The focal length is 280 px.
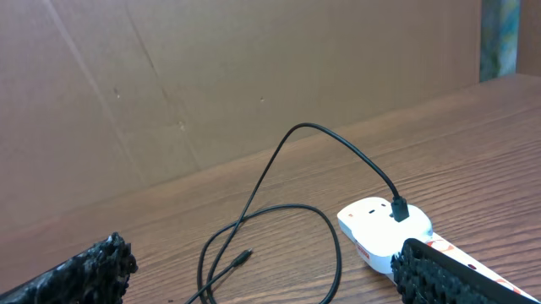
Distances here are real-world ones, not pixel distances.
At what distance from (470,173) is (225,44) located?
483 mm

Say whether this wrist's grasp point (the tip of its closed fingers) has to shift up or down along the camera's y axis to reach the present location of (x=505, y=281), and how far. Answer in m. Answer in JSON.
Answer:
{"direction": "down", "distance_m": 0.069}

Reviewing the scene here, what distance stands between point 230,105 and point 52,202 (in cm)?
51.9

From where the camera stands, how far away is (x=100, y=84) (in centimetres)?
58.3

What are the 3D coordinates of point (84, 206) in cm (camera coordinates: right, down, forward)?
(-46.7, 14.2, 69.3)

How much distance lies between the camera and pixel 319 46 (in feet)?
1.875

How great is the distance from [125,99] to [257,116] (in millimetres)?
292

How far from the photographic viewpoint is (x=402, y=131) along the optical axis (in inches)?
20.88

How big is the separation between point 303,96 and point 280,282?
0.408 metres

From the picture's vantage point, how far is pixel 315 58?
58.1 centimetres

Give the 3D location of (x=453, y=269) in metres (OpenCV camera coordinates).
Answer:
(0.048, 0.031, 0.070)

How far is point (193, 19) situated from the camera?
544mm

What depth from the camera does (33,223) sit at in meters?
0.705

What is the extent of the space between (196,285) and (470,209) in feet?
1.133

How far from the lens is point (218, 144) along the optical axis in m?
0.645

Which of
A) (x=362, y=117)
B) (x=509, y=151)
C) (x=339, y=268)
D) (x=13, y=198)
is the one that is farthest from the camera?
(x=13, y=198)

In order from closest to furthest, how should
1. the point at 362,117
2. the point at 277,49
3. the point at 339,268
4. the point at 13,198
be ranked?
1. the point at 339,268
2. the point at 277,49
3. the point at 362,117
4. the point at 13,198

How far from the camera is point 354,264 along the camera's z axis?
0.303 meters

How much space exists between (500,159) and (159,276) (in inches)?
19.81

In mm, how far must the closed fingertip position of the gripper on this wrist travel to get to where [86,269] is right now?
53

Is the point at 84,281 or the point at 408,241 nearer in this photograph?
the point at 84,281

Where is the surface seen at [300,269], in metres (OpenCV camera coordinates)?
(0.038, 0.139, 0.319)

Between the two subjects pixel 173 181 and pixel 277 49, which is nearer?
pixel 277 49

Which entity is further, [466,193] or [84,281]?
[466,193]

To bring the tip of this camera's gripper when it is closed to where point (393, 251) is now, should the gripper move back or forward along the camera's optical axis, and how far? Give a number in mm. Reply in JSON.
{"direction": "forward", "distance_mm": 149}

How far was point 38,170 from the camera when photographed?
0.650 meters

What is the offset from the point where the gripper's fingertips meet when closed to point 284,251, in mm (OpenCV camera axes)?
(21, 95, 258)
